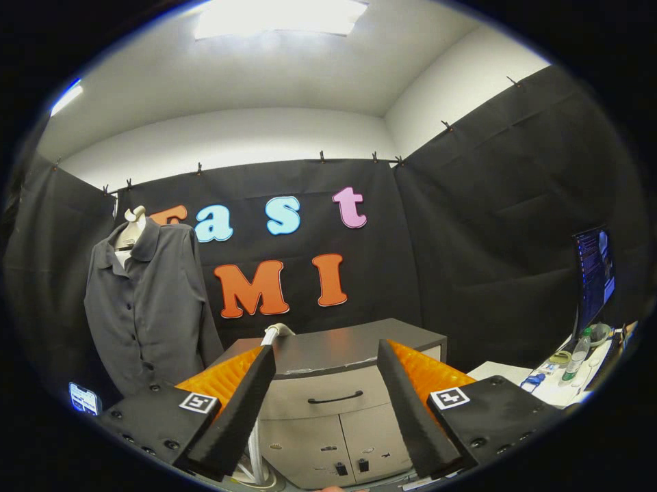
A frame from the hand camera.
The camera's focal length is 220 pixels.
**Depth estimate for the point at <405, 238>, please. A rough figure will do.**
~1.4 m.

**Which object has the greater depth, the point at <401, 142> or the point at <190, 398>?**
The point at <401, 142>.

**What's the distance to the point at <347, 214> from the camera position? A rough figure will do.**
~1.4 m.

**Could you check if the point at <379, 327> is closer to the camera than 1 m? Answer yes or no.**
Yes.

**How far does the camera sit from the point at <441, 115>? A rough figure will do.**
~1.5 m.

**How much is the distance from the point at <401, 142> to the point at <379, 327>? A rough figure will do.**
~2.2 m.

